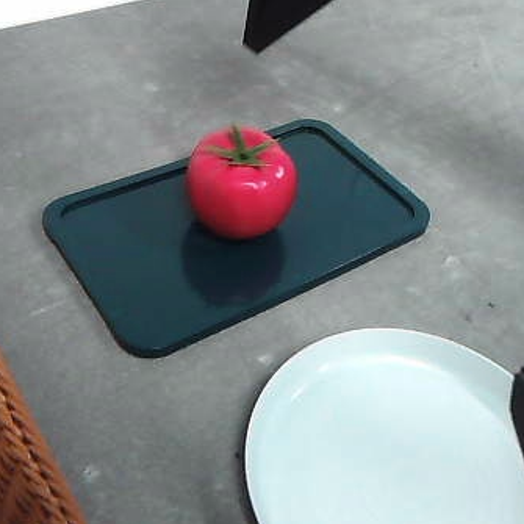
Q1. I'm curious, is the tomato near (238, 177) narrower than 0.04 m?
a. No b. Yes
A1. a

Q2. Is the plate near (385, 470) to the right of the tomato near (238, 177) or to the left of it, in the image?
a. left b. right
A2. b

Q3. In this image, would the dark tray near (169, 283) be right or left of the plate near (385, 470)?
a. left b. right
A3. a

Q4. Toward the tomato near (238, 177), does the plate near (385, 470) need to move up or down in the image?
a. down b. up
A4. b

